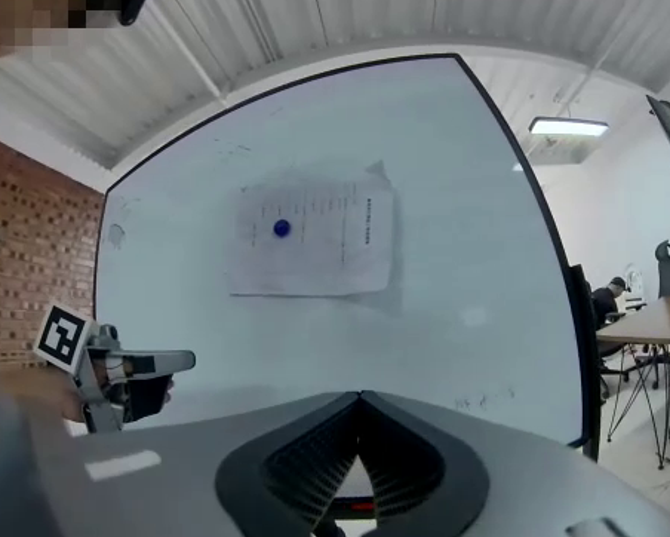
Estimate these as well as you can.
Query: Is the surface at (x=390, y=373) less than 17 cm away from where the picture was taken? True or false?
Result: false
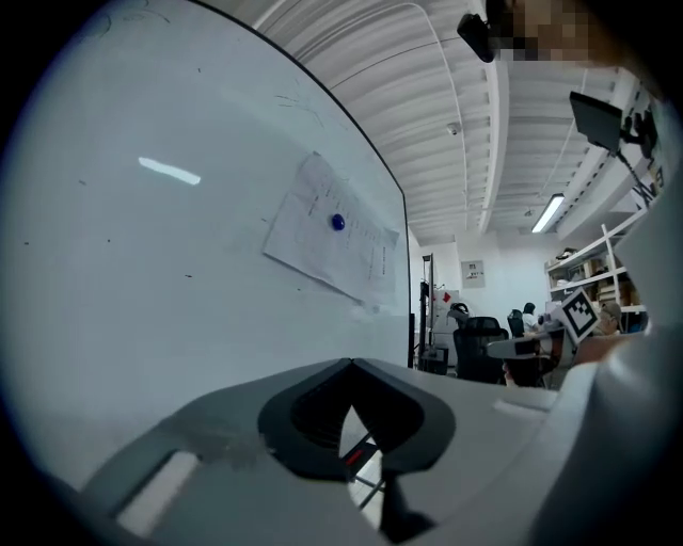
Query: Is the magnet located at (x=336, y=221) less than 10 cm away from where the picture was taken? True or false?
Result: false
